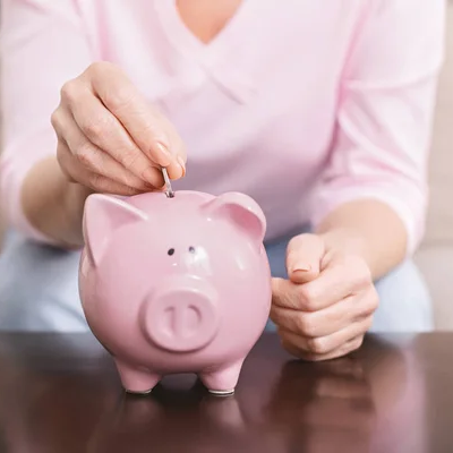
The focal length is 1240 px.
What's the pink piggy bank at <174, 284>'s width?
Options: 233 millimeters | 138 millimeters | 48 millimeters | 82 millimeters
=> 138 millimeters
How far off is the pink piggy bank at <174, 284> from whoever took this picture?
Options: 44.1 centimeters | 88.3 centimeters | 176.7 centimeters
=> 88.3 centimeters
